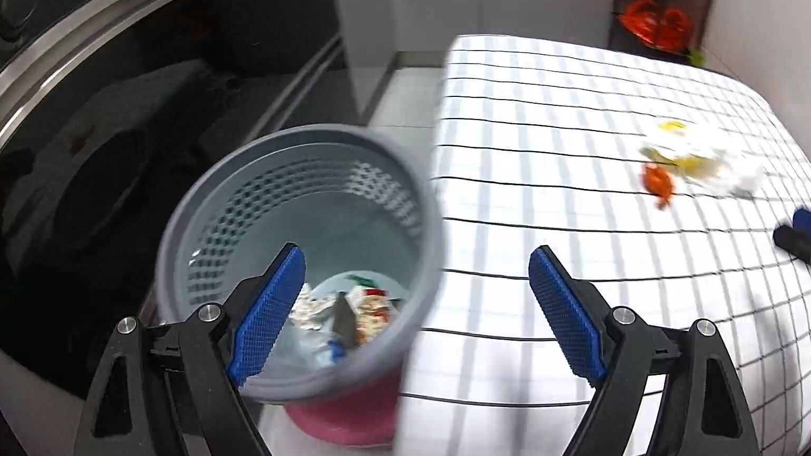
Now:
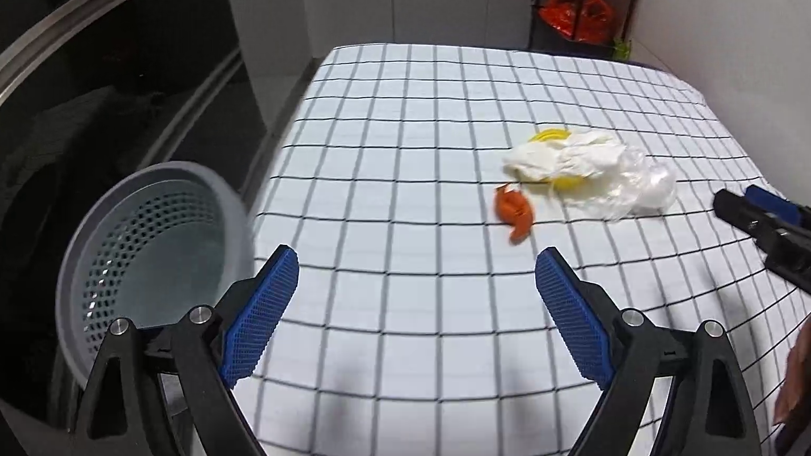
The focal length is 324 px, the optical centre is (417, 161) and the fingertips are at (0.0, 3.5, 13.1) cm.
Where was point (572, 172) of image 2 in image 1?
[697, 154]
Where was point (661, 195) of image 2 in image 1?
[752, 180]
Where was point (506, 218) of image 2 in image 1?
[652, 189]
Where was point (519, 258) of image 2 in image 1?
[666, 220]
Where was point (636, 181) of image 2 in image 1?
[736, 167]
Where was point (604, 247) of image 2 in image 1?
[718, 217]
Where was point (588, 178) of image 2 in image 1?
[707, 160]
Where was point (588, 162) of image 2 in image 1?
[707, 146]
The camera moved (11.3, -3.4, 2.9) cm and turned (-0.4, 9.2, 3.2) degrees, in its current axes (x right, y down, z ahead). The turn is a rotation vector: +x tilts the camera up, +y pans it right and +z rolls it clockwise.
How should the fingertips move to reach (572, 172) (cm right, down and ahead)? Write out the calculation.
In image 1: (697, 154)
Lens distortion: too large to triangulate
Estimated depth: about 25.7 cm
Right of the camera: about 13.4 cm
Down from the camera: about 1.0 cm
From the fingertips = (right, down, depth) - fingertips = (13.4, 1.0, 25.7) - (0.0, 3.5, 13.1) = (13.4, -2.5, 12.6) cm
Would closing now pinch that exact spot? no
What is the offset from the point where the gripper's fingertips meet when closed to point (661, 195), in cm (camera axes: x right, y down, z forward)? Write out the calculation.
In image 1: (752, 180)
Lens distortion: too large to triangulate
Estimated depth: about 24.0 cm
Right of the camera: about 23.0 cm
Down from the camera: about 3.2 cm
From the fingertips = (right, down, depth) - fingertips = (23.0, 3.2, 24.0) - (0.0, 3.5, 13.1) = (23.0, -0.3, 10.9) cm
Would closing now pinch that exact spot? no
